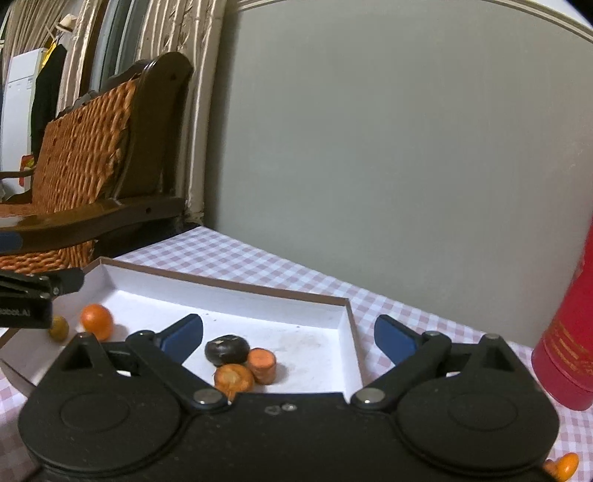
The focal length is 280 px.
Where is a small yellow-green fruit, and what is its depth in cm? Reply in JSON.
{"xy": [58, 327], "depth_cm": 20.7}
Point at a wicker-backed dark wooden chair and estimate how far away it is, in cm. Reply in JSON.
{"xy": [85, 159], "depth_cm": 55.9}
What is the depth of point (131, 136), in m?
0.47
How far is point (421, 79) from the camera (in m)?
0.33
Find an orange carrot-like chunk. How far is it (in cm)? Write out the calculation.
Location: (261, 364)
Edges: (246, 365), (276, 367)
Span in the image = √((276 - 246)² + (367 - 365)²) = 30 px
Real span ≈ 2.6 cm
Depth = focal length × real span / span in the image = 280 × 2.6 / 30 = 24.3 cm
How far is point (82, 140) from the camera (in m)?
0.61
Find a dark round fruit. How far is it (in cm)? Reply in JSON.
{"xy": [227, 348], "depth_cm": 23.2}
